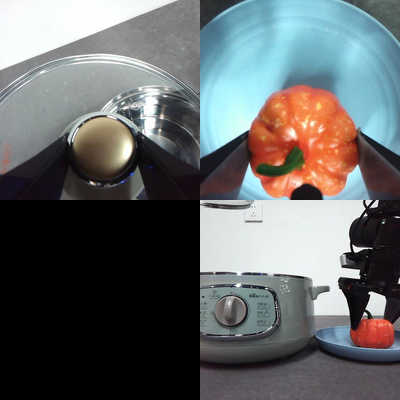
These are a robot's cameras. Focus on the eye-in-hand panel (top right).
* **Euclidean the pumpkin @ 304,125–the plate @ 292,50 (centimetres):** 7.8
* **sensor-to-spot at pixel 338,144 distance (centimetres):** 11.3
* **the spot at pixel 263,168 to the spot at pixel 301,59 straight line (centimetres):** 9.7
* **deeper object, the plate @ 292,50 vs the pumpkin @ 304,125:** plate
